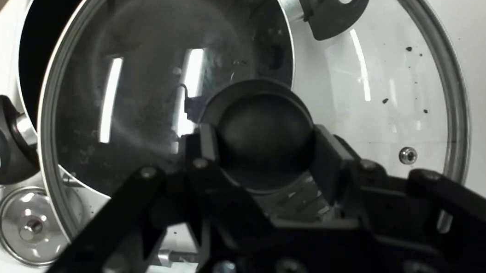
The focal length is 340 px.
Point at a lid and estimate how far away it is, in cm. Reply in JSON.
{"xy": [207, 15], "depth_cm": 21.0}
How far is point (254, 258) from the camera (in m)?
0.076
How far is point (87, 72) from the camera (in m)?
0.210
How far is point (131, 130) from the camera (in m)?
0.211
